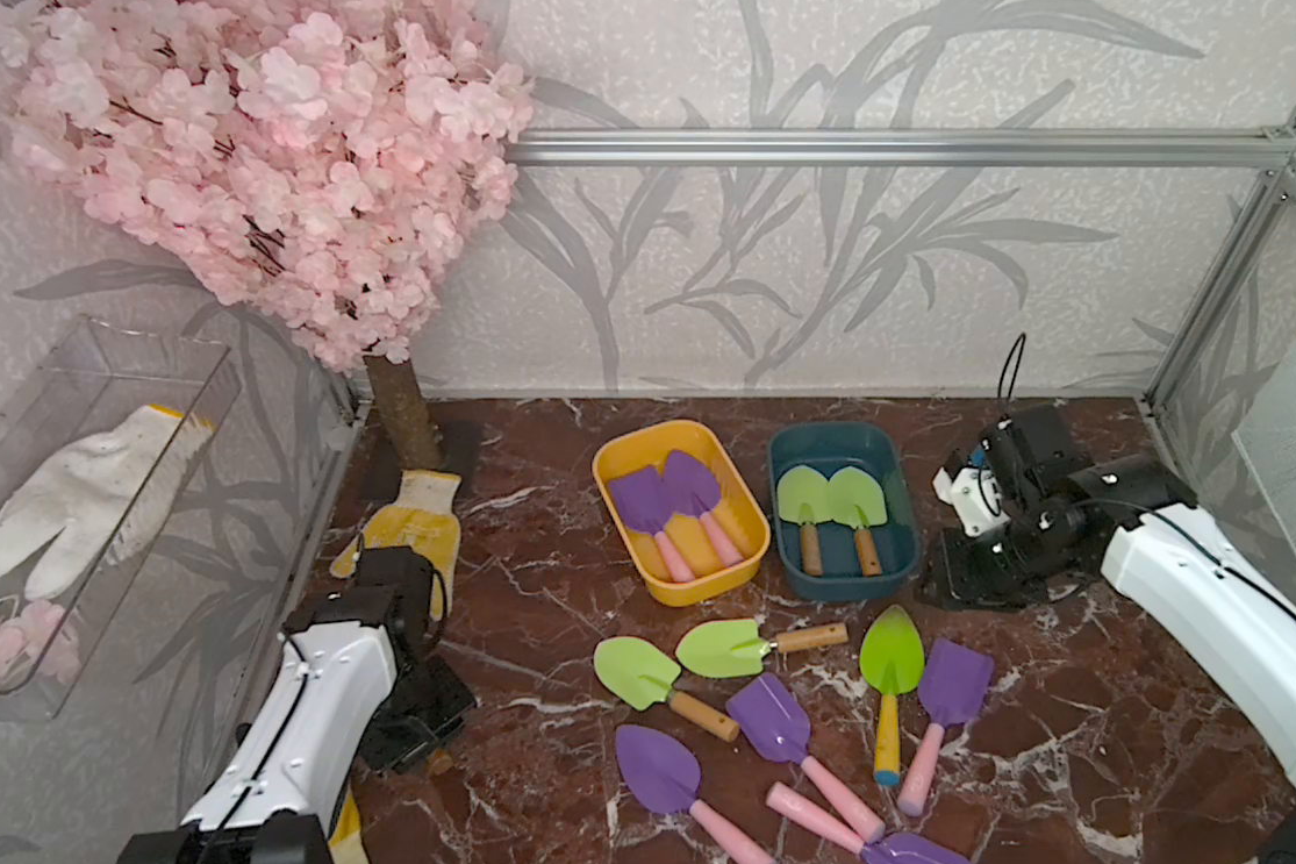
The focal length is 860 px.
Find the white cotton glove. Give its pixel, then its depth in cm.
(109, 493), 70.8 cm
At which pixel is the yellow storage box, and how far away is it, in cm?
(678, 513), 109.1 cm
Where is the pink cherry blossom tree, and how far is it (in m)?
(327, 126), 0.686 m
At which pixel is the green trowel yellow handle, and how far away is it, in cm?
(890, 654), 97.1 cm
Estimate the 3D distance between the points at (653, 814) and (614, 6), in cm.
82.0
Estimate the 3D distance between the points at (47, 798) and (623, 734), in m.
0.504
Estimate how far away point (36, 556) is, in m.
0.653
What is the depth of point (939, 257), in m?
1.112
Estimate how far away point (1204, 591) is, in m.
0.515
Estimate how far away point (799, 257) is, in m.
1.108
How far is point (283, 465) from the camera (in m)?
1.122
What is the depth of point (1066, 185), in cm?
103.2
